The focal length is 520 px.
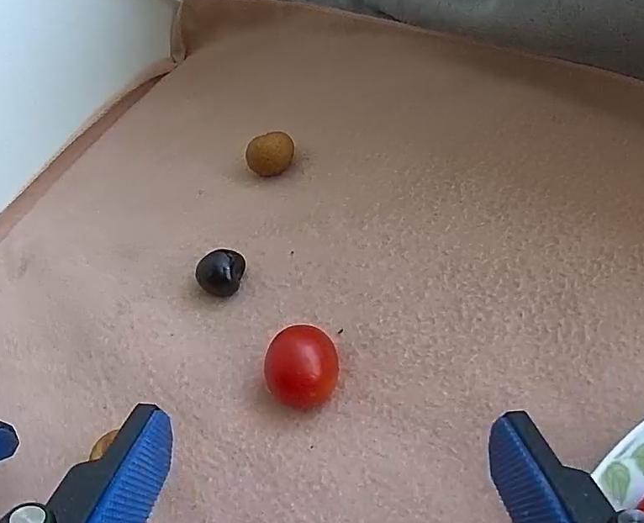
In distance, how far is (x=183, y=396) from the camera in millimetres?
223

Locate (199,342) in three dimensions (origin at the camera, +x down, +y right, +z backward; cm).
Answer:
(3.8, -5.8, -24.0)

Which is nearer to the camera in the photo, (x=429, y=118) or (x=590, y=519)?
(x=590, y=519)

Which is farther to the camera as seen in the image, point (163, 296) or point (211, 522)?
point (163, 296)

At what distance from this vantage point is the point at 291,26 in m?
0.376

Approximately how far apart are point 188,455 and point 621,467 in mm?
169

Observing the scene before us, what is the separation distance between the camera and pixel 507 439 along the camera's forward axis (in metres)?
0.099

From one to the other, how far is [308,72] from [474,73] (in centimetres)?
11.6

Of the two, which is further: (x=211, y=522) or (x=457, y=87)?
(x=457, y=87)

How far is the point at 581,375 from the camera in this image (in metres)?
0.184

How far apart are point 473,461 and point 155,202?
9.31 inches

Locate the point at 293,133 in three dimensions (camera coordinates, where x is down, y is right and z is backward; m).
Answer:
(-0.079, -0.017, -0.314)

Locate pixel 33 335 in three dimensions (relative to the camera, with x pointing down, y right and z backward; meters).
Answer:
(0.043, -0.171, -0.271)

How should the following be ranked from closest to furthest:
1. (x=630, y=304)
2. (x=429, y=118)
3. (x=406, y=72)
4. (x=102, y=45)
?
1. (x=630, y=304)
2. (x=429, y=118)
3. (x=406, y=72)
4. (x=102, y=45)

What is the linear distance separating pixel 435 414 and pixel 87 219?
0.833 ft

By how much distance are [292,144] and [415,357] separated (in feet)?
0.477

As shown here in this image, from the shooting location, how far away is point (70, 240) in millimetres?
312

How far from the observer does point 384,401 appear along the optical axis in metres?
0.201

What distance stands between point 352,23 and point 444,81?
97 millimetres

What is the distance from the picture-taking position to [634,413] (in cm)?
16.7

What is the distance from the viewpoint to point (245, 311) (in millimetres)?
246

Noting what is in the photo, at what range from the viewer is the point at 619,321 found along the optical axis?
0.190 meters

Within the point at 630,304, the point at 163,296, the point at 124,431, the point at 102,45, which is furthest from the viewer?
the point at 102,45
